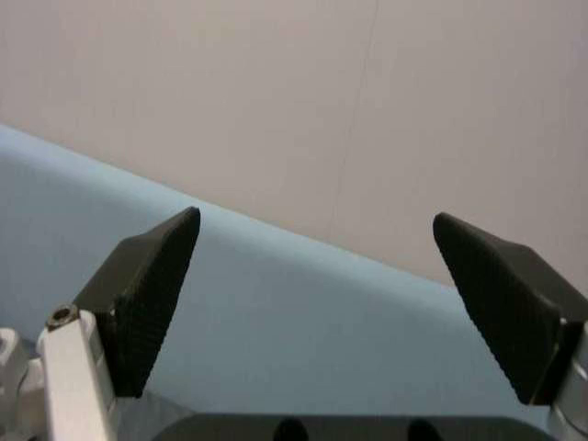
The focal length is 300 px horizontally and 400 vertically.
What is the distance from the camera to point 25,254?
702mm

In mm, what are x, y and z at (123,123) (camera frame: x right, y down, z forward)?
(-460, -204, 811)

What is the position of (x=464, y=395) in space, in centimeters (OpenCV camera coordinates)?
(38.0, 28.5, 64.9)

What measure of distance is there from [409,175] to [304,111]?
0.979ft

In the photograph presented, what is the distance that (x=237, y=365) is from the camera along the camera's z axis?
67.9cm

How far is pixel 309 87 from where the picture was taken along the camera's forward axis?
762 millimetres

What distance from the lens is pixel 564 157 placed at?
0.731 m

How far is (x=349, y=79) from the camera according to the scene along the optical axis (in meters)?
0.751

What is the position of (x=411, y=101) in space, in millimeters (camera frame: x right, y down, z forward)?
(301, -228, 745)

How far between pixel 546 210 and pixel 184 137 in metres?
0.955

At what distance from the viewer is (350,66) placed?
74.6 centimetres

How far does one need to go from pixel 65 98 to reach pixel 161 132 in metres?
0.272

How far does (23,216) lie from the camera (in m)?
0.687

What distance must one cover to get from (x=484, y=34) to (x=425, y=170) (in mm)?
276

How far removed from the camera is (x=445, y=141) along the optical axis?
2.463 ft

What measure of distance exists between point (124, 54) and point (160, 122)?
15.6 centimetres

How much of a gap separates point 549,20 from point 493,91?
0.538 ft

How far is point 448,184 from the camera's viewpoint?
30.10 inches
